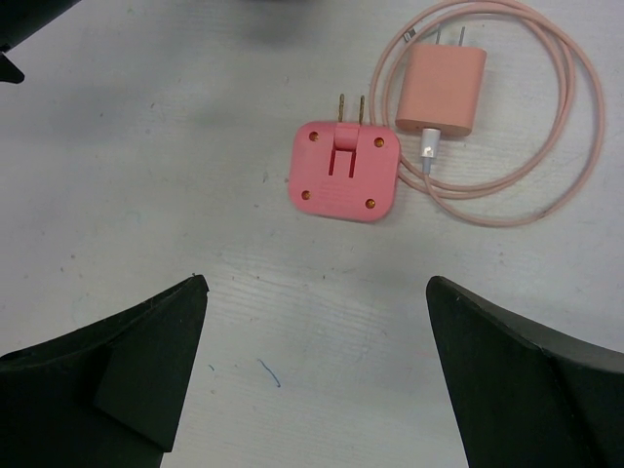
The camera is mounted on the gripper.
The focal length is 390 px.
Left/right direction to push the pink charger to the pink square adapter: left.
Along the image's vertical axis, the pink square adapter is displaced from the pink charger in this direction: down.
